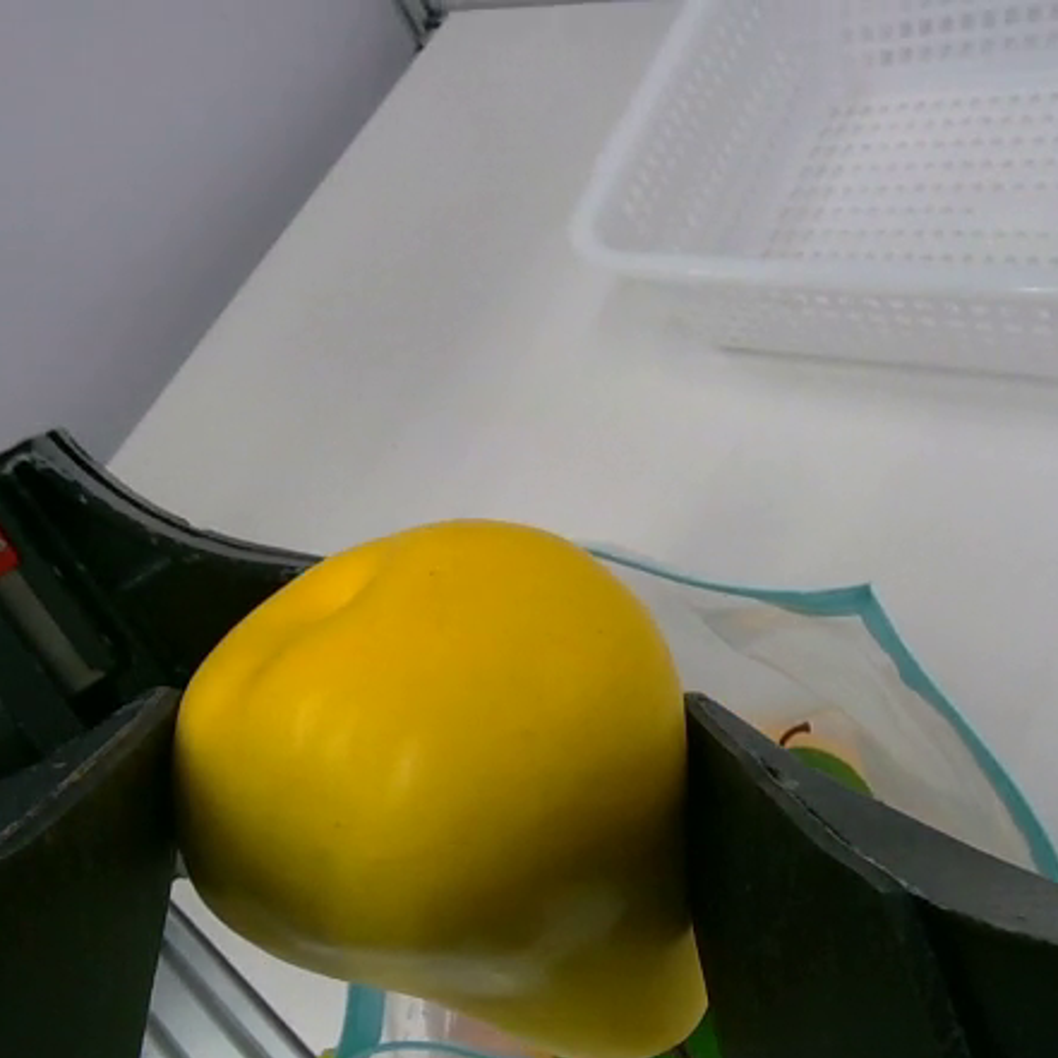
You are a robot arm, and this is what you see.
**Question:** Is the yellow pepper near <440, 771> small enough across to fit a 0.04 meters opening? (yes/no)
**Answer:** no

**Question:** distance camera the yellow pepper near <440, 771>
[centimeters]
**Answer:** 10.5

